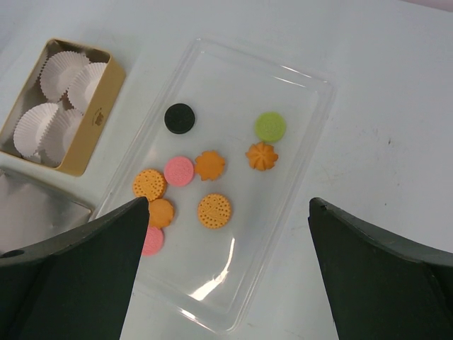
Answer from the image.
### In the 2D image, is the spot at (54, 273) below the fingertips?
Yes

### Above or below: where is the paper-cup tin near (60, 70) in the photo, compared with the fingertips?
Above

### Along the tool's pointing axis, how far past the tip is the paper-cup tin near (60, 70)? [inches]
12.7 inches

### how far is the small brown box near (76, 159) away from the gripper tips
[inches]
13.0 inches

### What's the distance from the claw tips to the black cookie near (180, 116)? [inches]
11.5 inches

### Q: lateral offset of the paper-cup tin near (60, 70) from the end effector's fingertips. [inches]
Left by 10.7 inches

